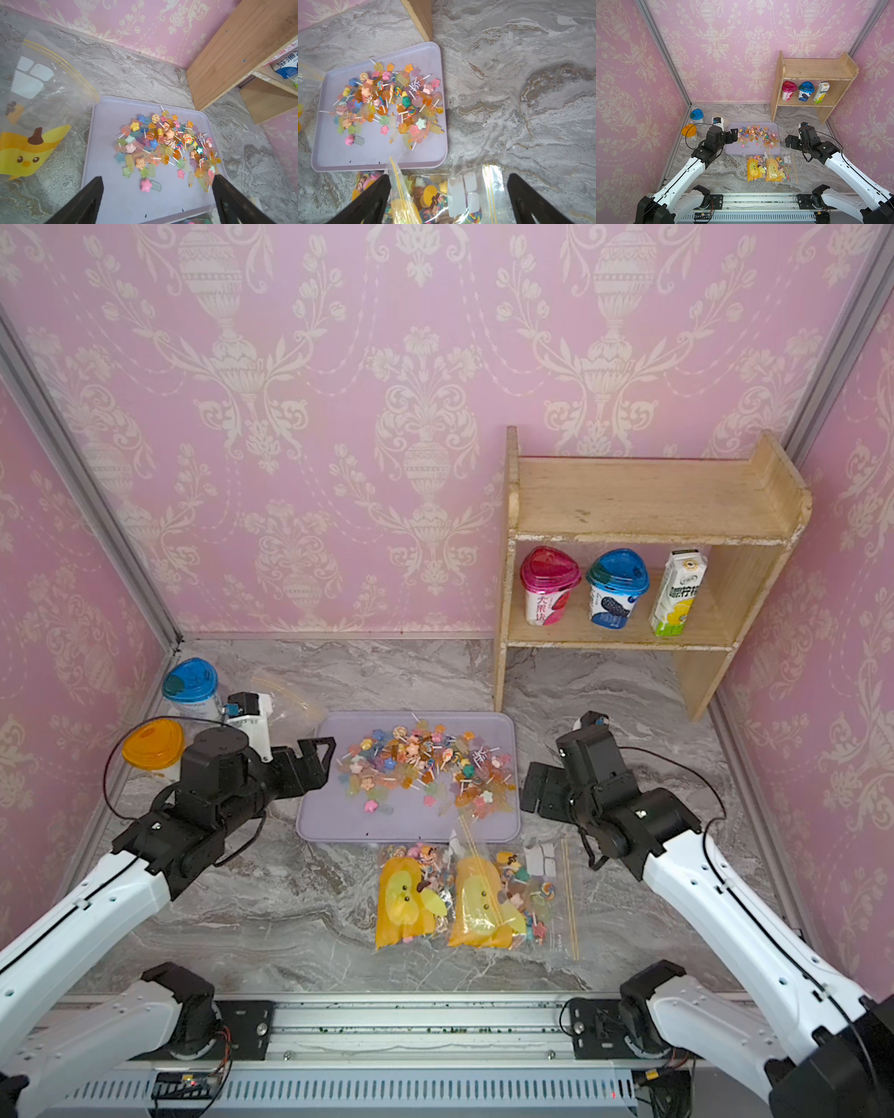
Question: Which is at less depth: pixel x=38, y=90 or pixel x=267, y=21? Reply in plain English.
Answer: That would be pixel x=38, y=90.

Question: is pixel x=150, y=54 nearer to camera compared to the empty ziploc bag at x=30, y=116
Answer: No

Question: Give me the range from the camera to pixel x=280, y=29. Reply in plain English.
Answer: Looks like 24.5 centimetres.

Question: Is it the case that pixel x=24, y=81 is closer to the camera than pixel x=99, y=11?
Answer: Yes

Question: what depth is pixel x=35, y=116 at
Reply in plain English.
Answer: Its depth is about 20.1 centimetres.

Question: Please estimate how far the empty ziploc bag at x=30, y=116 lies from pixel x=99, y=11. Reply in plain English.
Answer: Best guess: 36.0 centimetres.

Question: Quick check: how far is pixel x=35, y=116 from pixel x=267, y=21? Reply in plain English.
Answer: About 49.6 centimetres apart.

